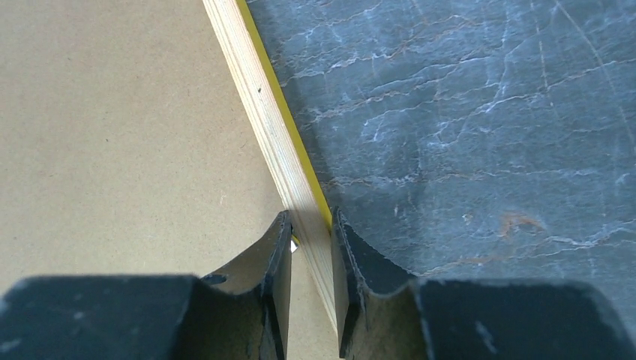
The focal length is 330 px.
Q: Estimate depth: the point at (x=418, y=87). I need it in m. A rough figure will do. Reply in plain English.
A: The z-distance from the camera to the point at (x=418, y=87) is 0.15 m.
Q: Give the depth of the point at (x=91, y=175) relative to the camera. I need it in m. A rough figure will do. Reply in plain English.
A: In camera coordinates, the point at (x=91, y=175) has a depth of 0.18 m.
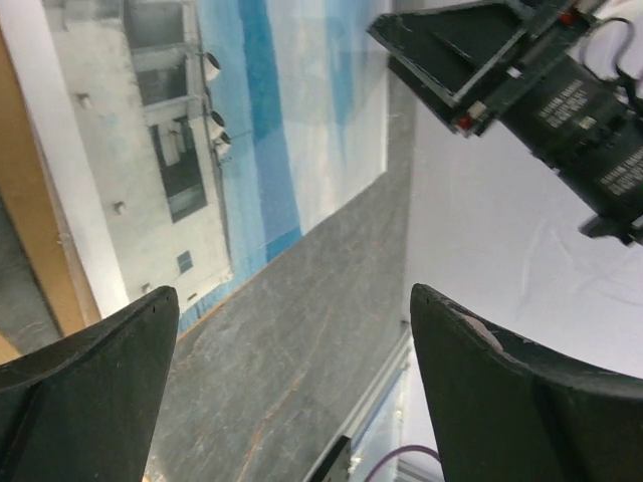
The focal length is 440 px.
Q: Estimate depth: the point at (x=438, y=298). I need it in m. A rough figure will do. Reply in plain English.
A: The z-distance from the camera to the point at (x=438, y=298) is 0.13 m.
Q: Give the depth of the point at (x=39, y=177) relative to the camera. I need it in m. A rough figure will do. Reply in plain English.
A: In camera coordinates, the point at (x=39, y=177) has a depth of 0.14 m.
